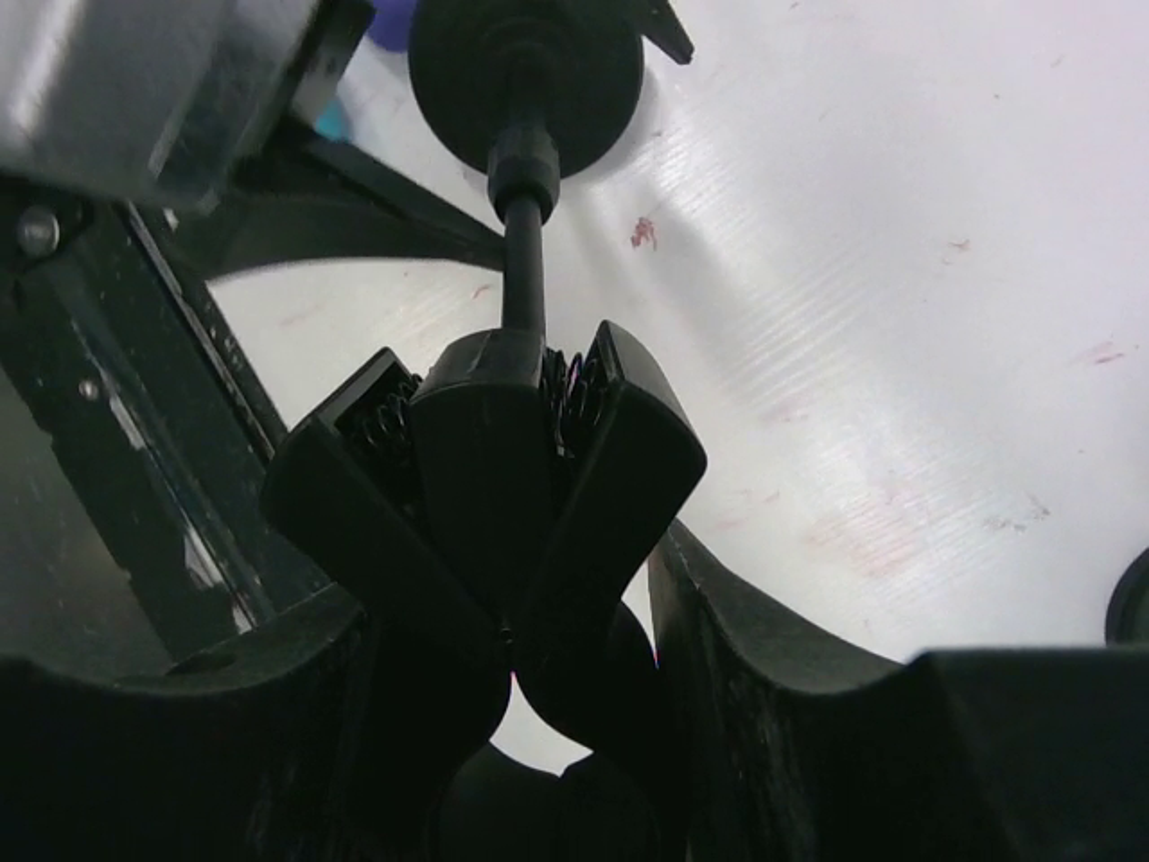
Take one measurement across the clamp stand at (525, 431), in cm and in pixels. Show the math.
True size ≈ 5.2 cm
Edge pixels: (293, 431), (692, 431)
Size in the image = 692 - 293 = 399 px
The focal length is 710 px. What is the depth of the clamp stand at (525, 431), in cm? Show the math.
Depth = focal length * true size / size in the image = 710 * 5.2 / 399 = 9.3 cm
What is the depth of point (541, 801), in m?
0.121
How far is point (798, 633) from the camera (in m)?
0.083
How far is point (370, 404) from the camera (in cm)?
10.6
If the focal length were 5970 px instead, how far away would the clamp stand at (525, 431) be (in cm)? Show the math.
Depth = focal length * true size / size in the image = 5970 * 5.2 / 399 = 77.8 cm
